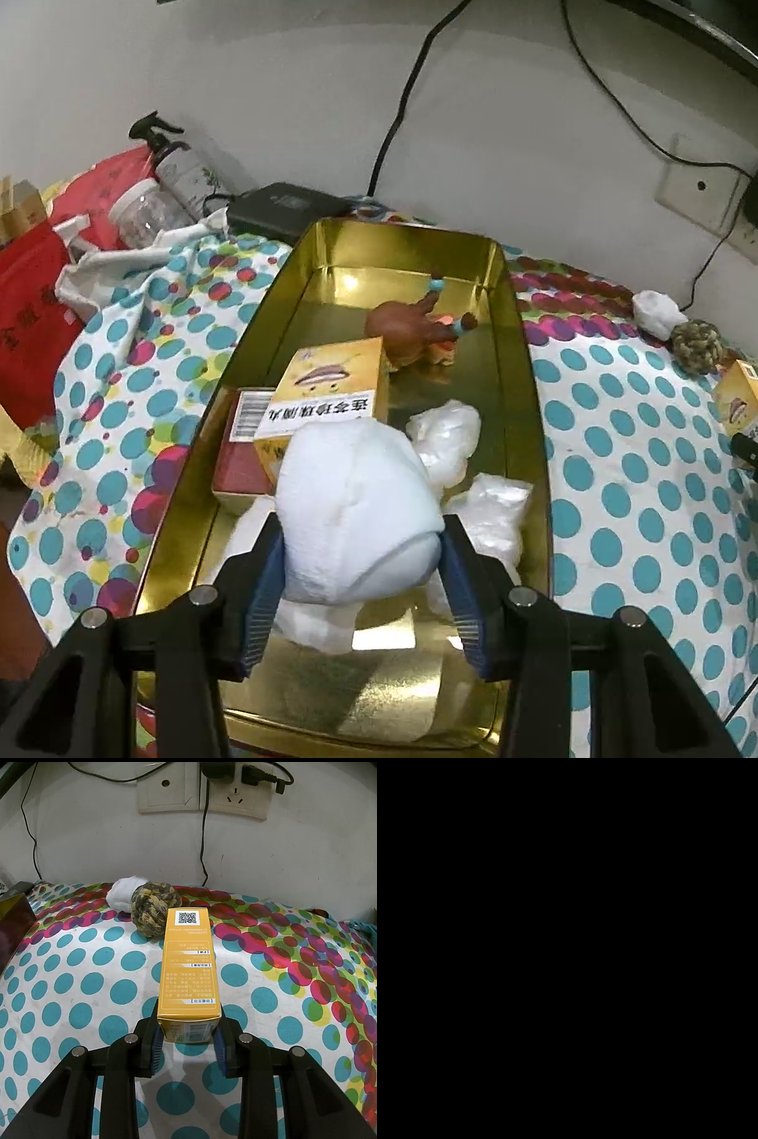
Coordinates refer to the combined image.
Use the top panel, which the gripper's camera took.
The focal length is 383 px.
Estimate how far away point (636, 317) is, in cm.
29.4
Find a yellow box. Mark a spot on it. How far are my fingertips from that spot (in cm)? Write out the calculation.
Where the fingertips would meet: pixel (362, 519), depth ≈ 13.1 cm
Yellow box: pixel (329, 404), depth ≈ 17.2 cm
Forward = object depth - fingertip depth = 17.2 - 13.1 = 4.1 cm
Right of the fingertips ≈ -1.5 cm
Down from the fingertips ≈ -4.1 cm
Straight-line distance = √(forward² + right² + down²) = √(4.1² + (-1.5)² + (-4.1)²) = 6.0 cm
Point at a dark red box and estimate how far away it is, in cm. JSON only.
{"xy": [245, 454], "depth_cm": 17.7}
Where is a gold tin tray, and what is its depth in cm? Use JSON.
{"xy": [521, 388], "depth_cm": 19.6}
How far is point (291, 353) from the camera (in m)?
0.257
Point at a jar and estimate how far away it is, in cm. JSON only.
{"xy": [142, 211], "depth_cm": 31.9}
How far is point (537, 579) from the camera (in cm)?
13.1
